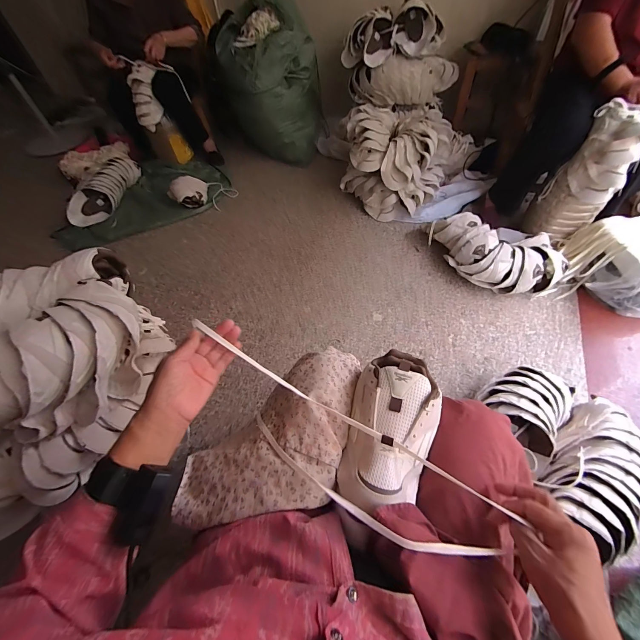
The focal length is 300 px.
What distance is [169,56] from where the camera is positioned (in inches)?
54.65

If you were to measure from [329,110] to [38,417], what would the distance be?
253.8 cm

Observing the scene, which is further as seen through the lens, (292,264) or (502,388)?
(292,264)

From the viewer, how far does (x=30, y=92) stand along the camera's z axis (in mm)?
1647

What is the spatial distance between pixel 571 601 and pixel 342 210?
137.4 cm

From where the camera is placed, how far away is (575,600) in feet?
0.841

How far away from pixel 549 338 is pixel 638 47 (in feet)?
3.007

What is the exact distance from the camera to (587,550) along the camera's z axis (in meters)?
0.272

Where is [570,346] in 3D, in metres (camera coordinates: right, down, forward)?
(0.782, 0.083, 0.950)

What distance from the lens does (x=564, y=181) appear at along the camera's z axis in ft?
3.294

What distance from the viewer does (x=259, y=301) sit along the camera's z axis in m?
1.136

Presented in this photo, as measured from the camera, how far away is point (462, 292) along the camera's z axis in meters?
1.096

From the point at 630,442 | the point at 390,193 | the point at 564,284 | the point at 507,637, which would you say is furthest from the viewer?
the point at 390,193

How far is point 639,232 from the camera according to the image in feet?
3.741

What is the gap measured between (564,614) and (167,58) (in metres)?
2.041

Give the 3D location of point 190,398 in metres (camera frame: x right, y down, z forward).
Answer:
(-0.157, 0.095, 0.368)

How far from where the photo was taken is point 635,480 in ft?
2.074

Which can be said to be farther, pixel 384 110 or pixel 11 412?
pixel 384 110

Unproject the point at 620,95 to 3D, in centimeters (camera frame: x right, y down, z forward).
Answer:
(87.4, -65.3, 88.3)

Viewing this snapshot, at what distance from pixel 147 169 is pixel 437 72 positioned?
1.510 m

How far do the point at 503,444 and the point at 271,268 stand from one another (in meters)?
0.998

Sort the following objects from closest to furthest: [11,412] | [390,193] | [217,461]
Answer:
1. [217,461]
2. [11,412]
3. [390,193]

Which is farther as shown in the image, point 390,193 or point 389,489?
point 390,193
